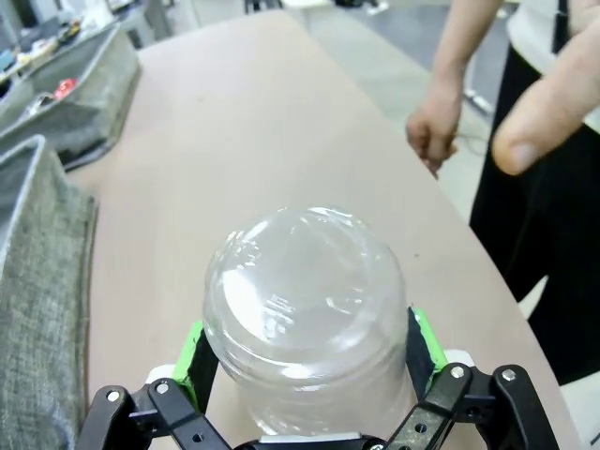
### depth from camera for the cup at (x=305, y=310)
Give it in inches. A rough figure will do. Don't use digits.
Four inches.

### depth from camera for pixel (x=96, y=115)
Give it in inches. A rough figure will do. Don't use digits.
Twelve inches.

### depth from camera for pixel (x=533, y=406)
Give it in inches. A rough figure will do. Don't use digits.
Three inches.

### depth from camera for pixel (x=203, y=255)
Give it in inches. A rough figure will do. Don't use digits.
Nine inches.

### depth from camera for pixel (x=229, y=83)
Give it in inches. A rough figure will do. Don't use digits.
Fifteen inches.

